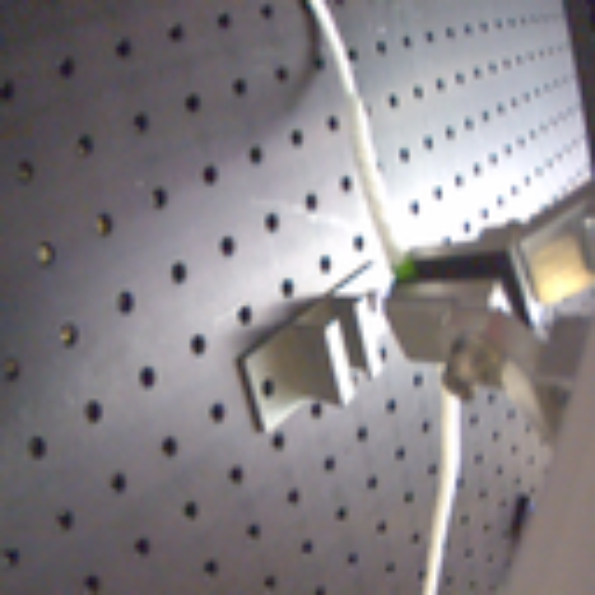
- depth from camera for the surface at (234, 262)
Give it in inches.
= 8
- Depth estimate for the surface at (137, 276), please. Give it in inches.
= 7
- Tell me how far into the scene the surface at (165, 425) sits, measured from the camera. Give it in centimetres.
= 19
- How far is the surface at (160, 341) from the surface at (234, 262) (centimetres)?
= 4
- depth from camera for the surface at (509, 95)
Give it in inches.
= 14
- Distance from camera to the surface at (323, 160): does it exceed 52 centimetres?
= No.
